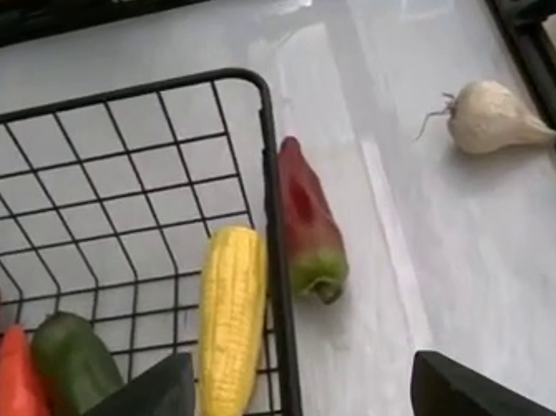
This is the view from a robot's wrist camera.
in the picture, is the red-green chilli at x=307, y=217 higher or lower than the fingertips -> The red-green chilli at x=307, y=217 is higher in the picture.
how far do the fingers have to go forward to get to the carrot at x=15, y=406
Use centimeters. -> 15.8 cm from the fingertips.
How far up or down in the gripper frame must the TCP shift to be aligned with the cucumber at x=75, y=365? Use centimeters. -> The gripper should go 9.1 cm down.
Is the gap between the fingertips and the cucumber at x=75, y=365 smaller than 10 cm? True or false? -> false
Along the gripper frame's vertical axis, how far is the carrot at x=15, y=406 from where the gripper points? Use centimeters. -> It's 11.1 cm down.
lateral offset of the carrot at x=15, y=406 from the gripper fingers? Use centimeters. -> My estimate is 14.2 cm left.
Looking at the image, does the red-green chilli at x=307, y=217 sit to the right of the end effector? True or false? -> true
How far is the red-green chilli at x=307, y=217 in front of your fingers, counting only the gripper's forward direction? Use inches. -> About 8.7 in, forward only.
